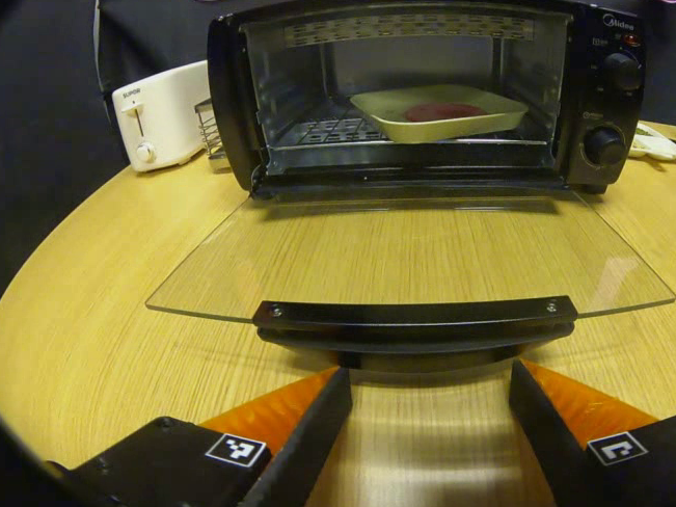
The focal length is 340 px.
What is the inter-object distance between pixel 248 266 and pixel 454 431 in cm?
17.6

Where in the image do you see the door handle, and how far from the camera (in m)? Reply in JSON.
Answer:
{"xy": [414, 320], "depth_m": 0.121}

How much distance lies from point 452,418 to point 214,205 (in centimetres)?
29.2

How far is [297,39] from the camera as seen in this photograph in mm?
240

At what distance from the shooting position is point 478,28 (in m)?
0.200

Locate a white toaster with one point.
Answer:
(160, 114)

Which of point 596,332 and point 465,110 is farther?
point 465,110

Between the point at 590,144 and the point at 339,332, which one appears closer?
the point at 339,332

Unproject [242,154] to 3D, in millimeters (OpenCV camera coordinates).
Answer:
(-82, -88, 254)

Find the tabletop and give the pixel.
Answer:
[83,341]

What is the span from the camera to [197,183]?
1.215 feet

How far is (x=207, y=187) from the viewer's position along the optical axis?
355 millimetres

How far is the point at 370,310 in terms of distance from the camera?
130 mm

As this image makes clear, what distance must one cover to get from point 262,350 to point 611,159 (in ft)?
0.909

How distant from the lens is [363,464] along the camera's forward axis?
4.49 inches

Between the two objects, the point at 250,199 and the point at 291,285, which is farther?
the point at 250,199

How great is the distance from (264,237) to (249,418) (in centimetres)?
17.5

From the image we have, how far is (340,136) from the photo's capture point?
0.897 feet

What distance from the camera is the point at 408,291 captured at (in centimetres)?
18.7

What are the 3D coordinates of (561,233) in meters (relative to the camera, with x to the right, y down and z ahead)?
(0.156, -0.015, 0.195)

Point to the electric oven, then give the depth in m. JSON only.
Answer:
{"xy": [427, 92], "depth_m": 0.295}
